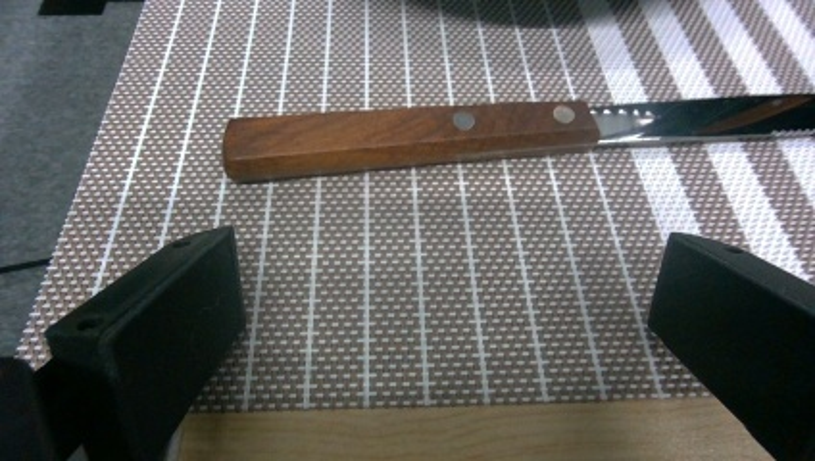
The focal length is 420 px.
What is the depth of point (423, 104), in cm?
12.7
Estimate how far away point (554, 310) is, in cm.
9.9
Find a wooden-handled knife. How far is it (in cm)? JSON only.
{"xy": [287, 146], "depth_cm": 10.4}
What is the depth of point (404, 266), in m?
0.103
